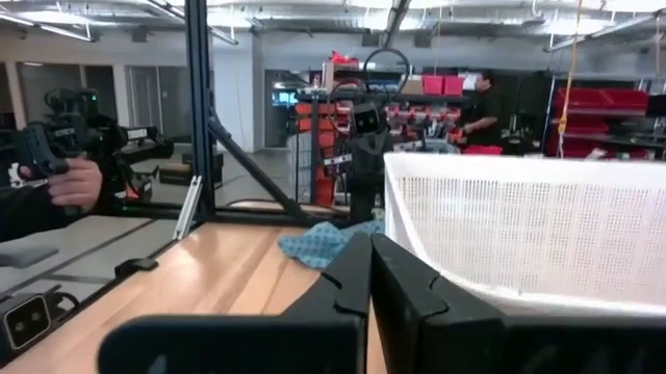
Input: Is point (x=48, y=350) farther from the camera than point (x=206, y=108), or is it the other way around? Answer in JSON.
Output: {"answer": "point (x=206, y=108)"}
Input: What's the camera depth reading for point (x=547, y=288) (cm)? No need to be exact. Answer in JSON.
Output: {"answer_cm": 37}
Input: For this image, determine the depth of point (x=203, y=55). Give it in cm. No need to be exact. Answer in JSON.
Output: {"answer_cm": 70}
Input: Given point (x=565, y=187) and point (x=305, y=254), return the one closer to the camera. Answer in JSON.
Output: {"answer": "point (x=565, y=187)"}
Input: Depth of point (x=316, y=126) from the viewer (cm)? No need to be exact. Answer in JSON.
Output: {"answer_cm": 256}
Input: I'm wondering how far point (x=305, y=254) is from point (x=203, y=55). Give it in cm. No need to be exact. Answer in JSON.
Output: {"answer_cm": 47}
